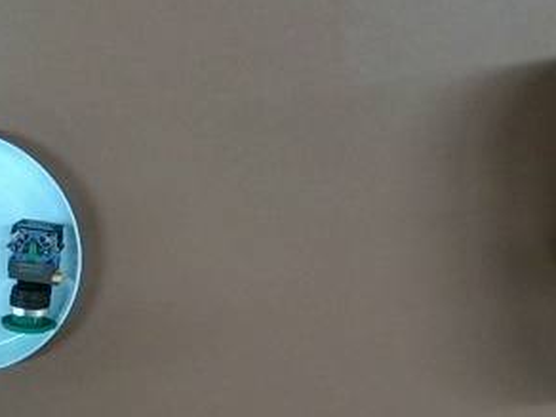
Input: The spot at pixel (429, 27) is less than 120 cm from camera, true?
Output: yes
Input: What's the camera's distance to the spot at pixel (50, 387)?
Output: The camera is 55.9 cm from the spot at pixel (50, 387).
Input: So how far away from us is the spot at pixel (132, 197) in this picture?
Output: Depth: 53.7 cm.
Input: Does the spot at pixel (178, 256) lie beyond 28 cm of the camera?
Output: yes
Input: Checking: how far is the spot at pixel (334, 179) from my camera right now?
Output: The depth is 54.4 cm.
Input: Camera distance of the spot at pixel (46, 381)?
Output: It's about 55.8 cm away.
